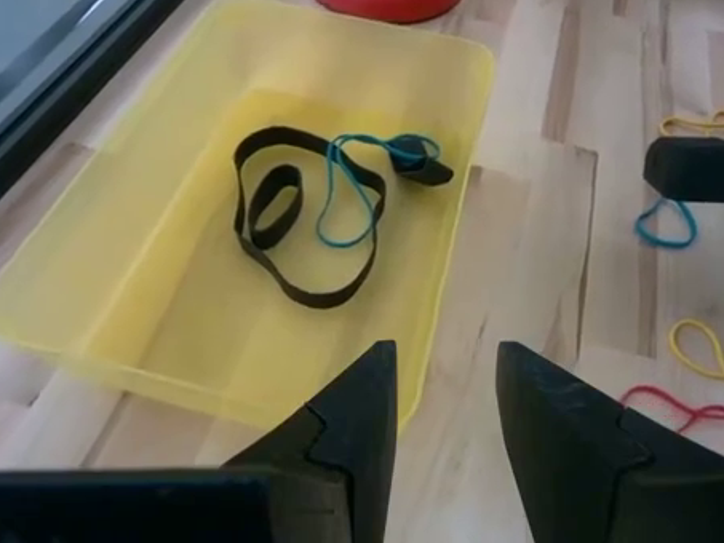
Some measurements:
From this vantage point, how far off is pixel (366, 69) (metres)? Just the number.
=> 0.362
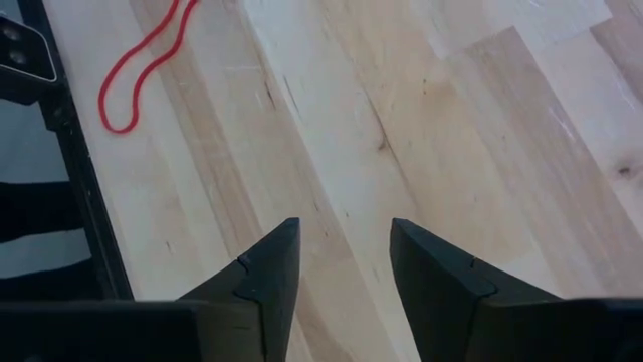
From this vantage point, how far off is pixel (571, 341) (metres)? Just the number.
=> 0.041
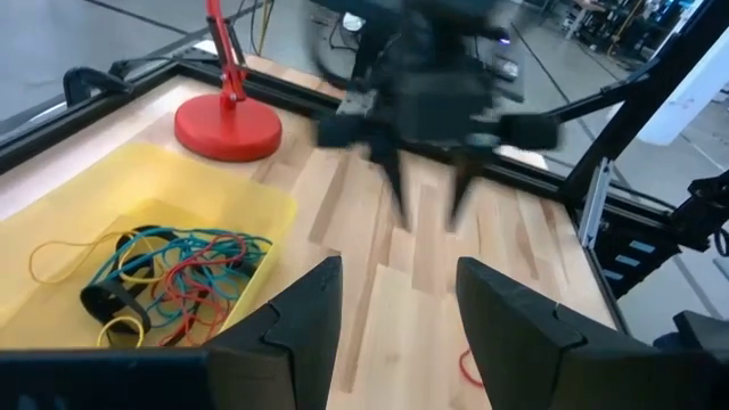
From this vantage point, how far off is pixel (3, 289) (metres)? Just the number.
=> 0.297
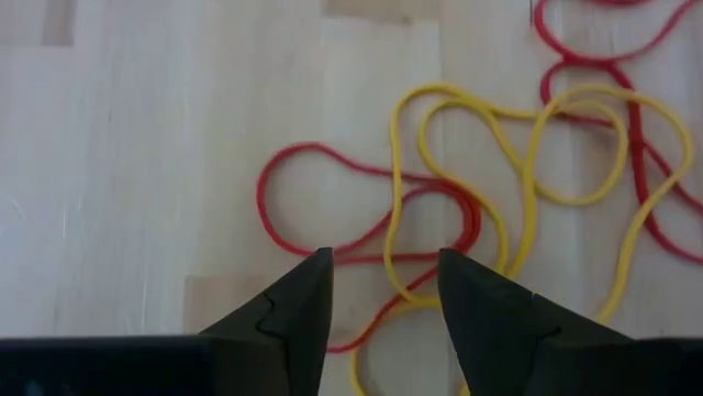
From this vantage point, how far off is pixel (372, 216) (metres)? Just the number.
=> 0.121
